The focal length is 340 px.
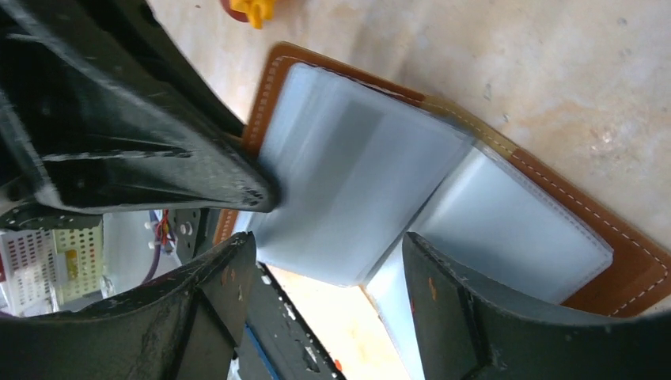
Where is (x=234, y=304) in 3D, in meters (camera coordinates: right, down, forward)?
(-0.034, 0.038, 0.116)

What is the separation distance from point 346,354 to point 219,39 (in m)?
0.25

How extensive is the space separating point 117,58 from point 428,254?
116 millimetres

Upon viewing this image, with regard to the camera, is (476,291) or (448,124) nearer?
(476,291)

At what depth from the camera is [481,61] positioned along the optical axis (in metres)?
0.13

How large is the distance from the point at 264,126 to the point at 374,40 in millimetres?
74

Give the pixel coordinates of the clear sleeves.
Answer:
[506,229]

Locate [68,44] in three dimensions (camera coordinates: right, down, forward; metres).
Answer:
(-0.075, -0.041, 0.095)

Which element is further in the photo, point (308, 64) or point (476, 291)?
point (308, 64)

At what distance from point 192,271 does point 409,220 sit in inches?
3.24

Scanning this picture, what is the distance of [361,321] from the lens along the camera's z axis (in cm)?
19.1

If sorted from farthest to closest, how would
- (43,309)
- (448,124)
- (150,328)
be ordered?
(43,309), (448,124), (150,328)

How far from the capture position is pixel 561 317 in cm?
6.3

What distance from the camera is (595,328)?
1.63 inches

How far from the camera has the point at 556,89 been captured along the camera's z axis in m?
0.11

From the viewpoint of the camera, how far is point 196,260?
0.350 ft

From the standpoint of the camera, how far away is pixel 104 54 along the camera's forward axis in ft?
0.34

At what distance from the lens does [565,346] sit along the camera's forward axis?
1.82 inches
